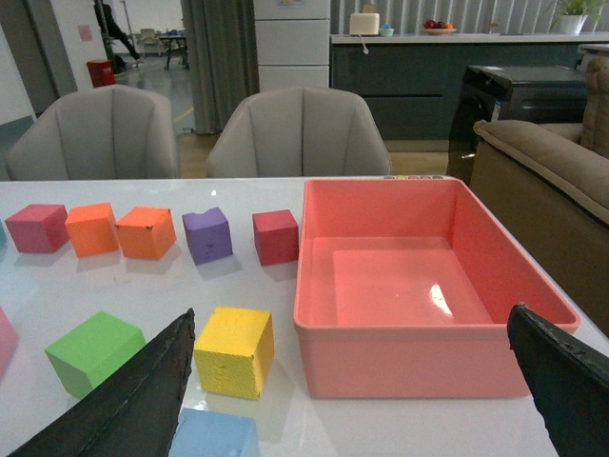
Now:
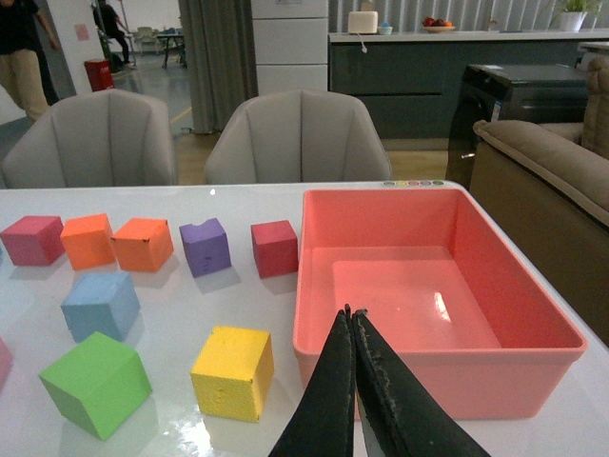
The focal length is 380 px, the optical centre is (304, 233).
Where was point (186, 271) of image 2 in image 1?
[187, 259]
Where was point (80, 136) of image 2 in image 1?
[84, 131]
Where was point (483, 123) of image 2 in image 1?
[483, 123]
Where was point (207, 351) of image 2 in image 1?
[210, 329]
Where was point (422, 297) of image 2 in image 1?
[421, 284]
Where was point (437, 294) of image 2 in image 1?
[435, 281]
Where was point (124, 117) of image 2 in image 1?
[127, 112]
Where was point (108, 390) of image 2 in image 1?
[113, 365]
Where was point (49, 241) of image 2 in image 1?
[53, 228]
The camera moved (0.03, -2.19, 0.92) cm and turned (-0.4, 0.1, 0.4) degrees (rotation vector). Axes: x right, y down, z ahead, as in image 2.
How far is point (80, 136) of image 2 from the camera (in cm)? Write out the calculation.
Match in image 1: (84, 131)
Lens distortion: small
Corrected for the turn = (84, 131) rotated by (0.4, -0.1, -0.4) degrees = (82, 130)
Parallax in y = 130 - 136 = -6 px, too small to triangulate
Depth ≈ 104.6 cm
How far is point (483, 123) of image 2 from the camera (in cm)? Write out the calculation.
Match in image 1: (483, 123)
Lens distortion: small
Corrected for the turn = (483, 123) rotated by (0.4, -0.1, -0.4) degrees = (482, 119)
Parallax in y = 119 - 123 = -4 px, too small to triangulate
Depth ≈ 164.3 cm
